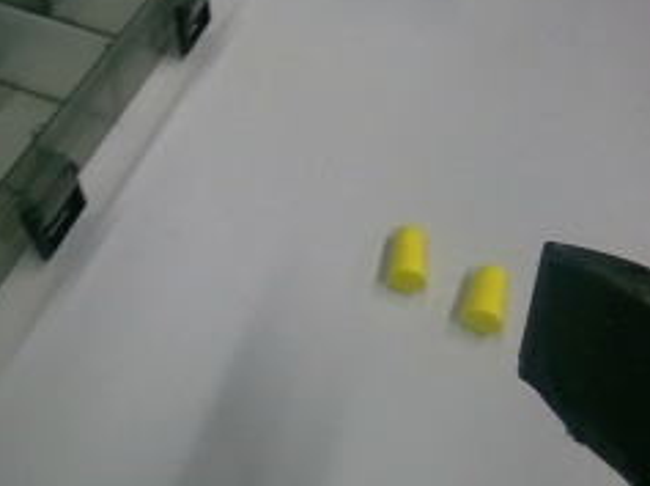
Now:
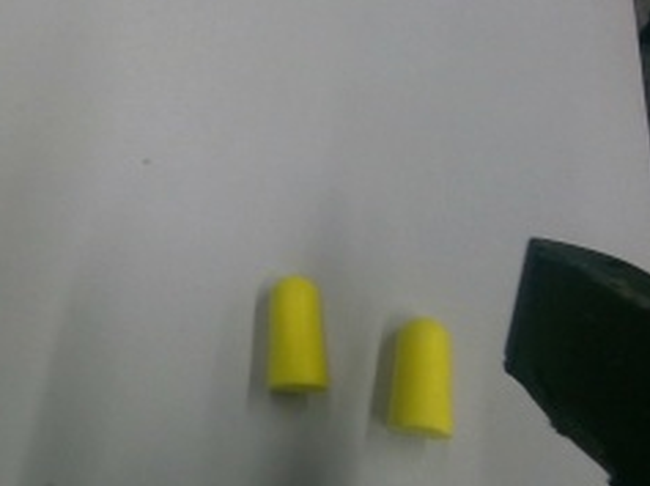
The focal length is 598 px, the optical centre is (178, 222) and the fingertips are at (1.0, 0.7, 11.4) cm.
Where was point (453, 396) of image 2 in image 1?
[507, 304]
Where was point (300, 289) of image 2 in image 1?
[415, 227]
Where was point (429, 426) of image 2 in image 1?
[489, 312]
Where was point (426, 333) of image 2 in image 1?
[493, 268]
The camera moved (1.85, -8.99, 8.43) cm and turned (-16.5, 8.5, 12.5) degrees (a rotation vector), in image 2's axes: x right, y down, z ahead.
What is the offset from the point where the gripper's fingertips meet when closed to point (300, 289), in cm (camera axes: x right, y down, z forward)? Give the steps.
In image 1: (415, 227)
Lens distortion: small
Without the rotation = (415, 227) rotated by (16.5, -8.5, -12.5) degrees = (303, 12)
Shift in y = 12 - 289 = -277 px
Pixels from centre = 12 - 222 = -210 px
Depth = (focal length × move down - pixels from centre × move ahead) / shift = (598 × (-8.99) - (-210) × 8.43) / (-277) = (-5376.02 - (-1770.3)) / (-277) = -3605.72 / (-277) = 13.0 cm
Right of the camera = (x - centre x) × depth / focal length = (300 - 178) × 13.0 / 598 = 2.7 cm
Down from the camera = (y - centre y) × depth / focal length = (289 - 222) × 13.0 / 598 = 1.5 cm
From the fingertips = (right, down, depth) - fingertips = (2.7, 1.5, 13.0) - (1.0, 0.7, 11.4) = (1.7, 0.8, 1.6) cm
Between the fingers? maybe
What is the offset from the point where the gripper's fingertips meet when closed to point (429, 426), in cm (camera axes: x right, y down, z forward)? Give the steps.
In image 1: (489, 312)
Lens distortion: small
Without the rotation = (489, 312) rotated by (16.5, -8.5, -12.5) degrees = (380, 82)
Shift in y = 82 - 426 = -344 px
Pixels from centre = 82 - 222 = -140 px
Depth = (focal length × move down - pixels from centre × move ahead) / shift = (598 × (-8.99) - (-140) × 8.43) / (-344) = (-5376.02 - (-1180.2)) / (-344) = -4195.82 / (-344) = 12.2 cm
Right of the camera = (x - centre x) × depth / focal length = (429 - 178) × 12.2 / 598 = 5.1 cm
Down from the camera = (y - centre y) × depth / focal length = (426 - 222) × 12.2 / 598 = 4.2 cm
From the fingertips = (right, down, depth) - fingertips = (5.1, 4.2, 12.2) - (1.0, 0.7, 11.4) = (4.1, 3.5, 0.8) cm
Between the fingers? no
